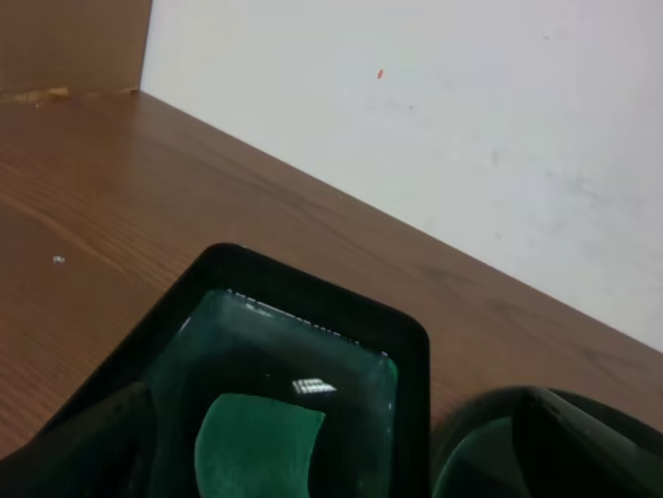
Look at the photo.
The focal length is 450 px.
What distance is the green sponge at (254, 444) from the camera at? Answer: 24.5cm
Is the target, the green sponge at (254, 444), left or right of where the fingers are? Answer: left
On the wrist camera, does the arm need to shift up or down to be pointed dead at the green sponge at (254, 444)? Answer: down
